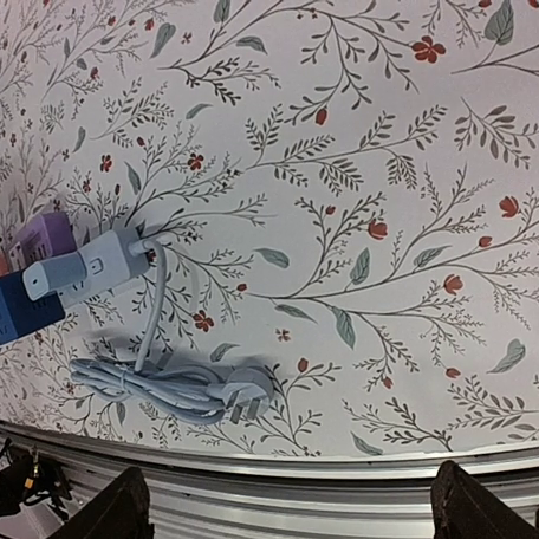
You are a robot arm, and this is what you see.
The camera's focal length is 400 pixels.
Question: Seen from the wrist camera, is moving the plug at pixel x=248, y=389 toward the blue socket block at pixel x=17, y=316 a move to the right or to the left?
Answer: Left.

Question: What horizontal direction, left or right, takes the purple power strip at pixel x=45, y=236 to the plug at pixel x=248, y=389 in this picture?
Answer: Right.

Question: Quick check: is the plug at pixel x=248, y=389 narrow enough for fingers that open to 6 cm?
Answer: Yes.

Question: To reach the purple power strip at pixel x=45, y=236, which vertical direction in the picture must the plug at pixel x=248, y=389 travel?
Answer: Up.

